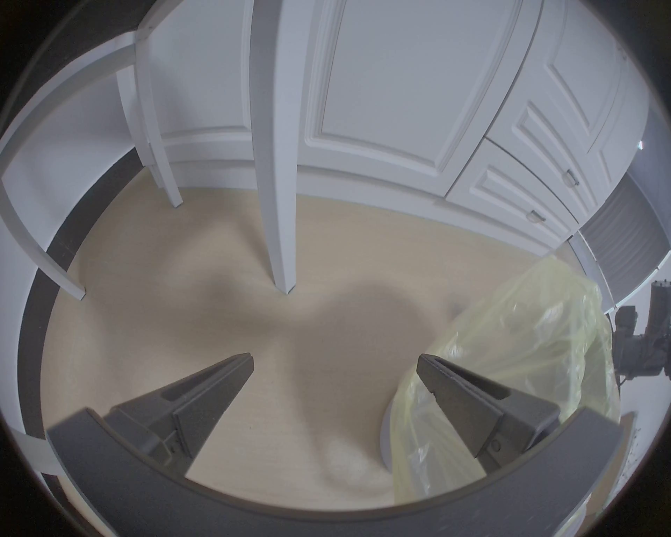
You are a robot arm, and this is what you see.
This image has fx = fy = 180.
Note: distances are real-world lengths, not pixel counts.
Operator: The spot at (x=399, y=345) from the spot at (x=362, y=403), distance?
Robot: roughly 10.9cm
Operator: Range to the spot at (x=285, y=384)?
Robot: roughly 21.7cm
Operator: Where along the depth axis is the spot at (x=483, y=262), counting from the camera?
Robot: roughly 44.0cm
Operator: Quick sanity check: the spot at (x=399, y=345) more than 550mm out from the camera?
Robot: no
